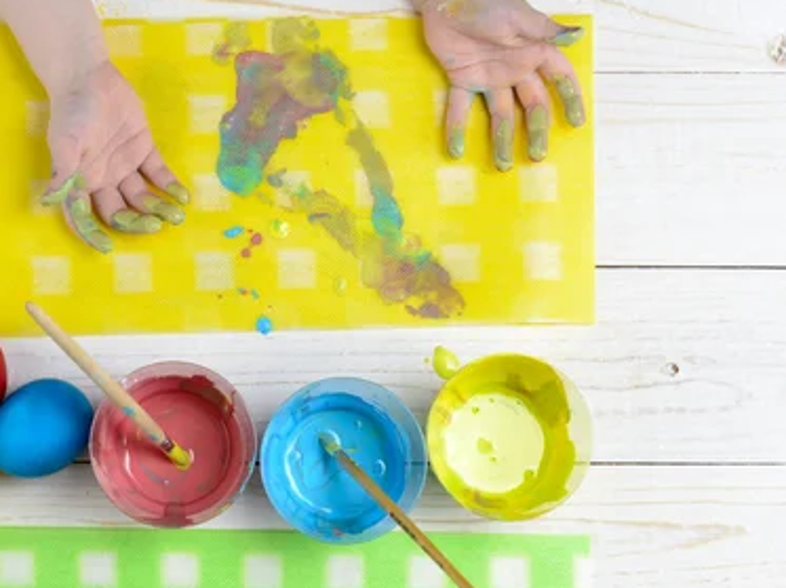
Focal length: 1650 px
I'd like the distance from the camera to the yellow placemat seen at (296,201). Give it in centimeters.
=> 86.7
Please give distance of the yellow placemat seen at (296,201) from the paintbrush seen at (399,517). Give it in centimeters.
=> 18.2
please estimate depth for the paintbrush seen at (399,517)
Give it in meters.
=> 0.801
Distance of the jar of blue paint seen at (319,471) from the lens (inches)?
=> 33.3
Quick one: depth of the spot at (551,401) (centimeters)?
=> 83.6
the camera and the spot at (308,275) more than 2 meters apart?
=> No.
